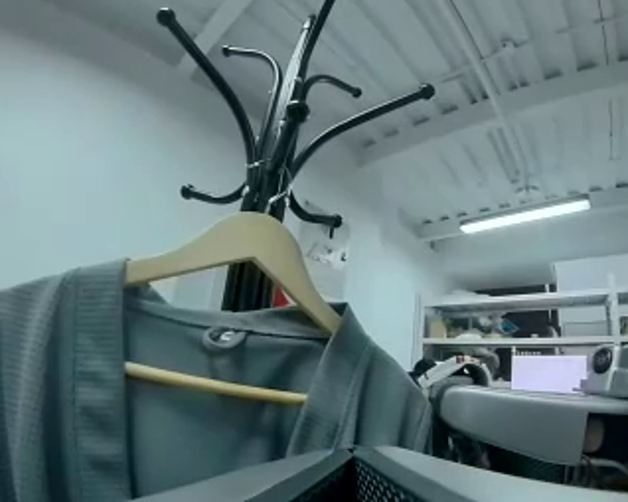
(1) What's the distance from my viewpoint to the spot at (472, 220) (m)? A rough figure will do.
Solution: 2.54 m
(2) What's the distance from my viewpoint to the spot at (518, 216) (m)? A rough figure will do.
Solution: 2.21 m
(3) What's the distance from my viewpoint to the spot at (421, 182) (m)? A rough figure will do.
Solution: 2.77 m
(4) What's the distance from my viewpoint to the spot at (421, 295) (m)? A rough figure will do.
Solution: 3.21 m
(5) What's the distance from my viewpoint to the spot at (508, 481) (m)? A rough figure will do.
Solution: 0.06 m
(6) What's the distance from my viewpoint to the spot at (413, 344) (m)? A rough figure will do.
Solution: 2.91 m
